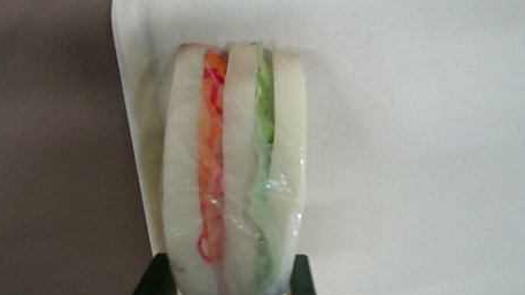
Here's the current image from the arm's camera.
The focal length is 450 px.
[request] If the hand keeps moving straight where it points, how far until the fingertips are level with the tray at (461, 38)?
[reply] Around 4.6cm
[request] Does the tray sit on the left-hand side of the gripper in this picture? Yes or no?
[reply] No
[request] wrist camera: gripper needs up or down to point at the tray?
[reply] Up
